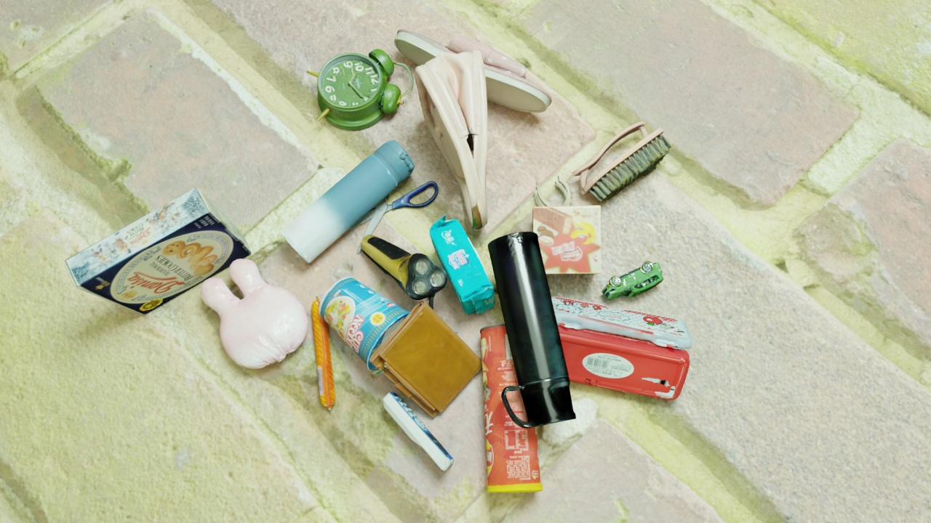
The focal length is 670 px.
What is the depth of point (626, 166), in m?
0.971
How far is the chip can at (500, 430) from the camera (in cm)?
88.1
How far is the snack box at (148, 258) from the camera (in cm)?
89.8
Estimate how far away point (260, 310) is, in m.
0.908
